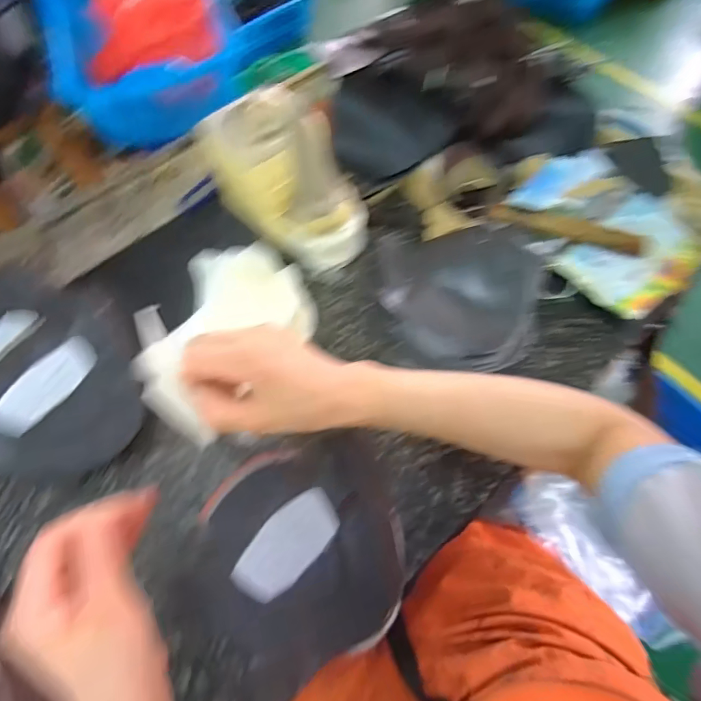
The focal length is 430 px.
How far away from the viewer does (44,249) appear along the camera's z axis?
1.656ft

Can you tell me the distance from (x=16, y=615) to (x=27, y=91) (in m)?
1.282

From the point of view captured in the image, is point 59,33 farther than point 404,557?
Yes

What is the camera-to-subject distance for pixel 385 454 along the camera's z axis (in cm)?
43.3

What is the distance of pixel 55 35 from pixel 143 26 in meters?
0.191

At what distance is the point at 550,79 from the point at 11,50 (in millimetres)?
1193

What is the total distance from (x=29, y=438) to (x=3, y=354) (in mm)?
109

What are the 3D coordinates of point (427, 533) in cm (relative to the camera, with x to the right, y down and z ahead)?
(7.3, 17.5, 41.4)

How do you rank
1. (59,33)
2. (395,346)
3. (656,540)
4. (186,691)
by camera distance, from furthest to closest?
(59,33) > (395,346) > (186,691) > (656,540)

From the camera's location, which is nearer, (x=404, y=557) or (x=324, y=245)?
(x=404, y=557)

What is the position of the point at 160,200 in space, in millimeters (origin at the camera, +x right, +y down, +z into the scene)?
(-249, -196, 567)

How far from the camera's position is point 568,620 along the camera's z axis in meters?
0.429

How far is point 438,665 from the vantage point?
41.6 centimetres

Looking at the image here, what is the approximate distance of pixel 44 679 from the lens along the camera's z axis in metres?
0.229

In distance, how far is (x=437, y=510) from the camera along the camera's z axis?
0.422m

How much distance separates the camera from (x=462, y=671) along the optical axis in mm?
402

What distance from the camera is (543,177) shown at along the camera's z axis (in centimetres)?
54.3

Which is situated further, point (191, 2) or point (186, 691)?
point (191, 2)

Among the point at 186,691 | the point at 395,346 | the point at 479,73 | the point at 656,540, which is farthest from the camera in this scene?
the point at 479,73

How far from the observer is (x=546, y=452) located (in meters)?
0.322

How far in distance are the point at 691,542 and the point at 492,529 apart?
46.1cm

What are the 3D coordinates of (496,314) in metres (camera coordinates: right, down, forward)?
(0.165, -0.041, 0.491)

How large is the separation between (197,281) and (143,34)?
0.858m
